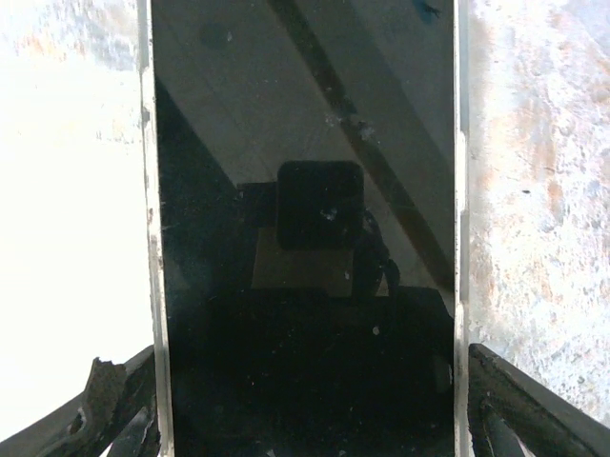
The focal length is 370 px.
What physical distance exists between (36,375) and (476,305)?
12.3 cm

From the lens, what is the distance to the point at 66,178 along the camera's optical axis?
101 mm

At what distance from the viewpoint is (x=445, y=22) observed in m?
0.094

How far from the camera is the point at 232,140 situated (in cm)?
9.3

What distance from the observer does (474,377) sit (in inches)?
3.40

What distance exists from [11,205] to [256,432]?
0.295 feet

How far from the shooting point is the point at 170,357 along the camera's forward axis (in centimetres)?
9.5

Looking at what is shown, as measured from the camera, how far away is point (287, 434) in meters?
0.094

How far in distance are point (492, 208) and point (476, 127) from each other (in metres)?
0.022

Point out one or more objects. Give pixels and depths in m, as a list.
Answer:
- phone [305, 190]: 0.093 m

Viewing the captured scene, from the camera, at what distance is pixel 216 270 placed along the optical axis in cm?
9.3

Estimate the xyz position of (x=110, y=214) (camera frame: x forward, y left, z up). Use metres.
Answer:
(0.101, 0.054, 0.004)

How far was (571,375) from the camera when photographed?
101 mm

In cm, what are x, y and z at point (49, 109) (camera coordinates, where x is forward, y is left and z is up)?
(10.0, 7.0, 3.2)

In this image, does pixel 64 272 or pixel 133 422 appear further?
pixel 64 272
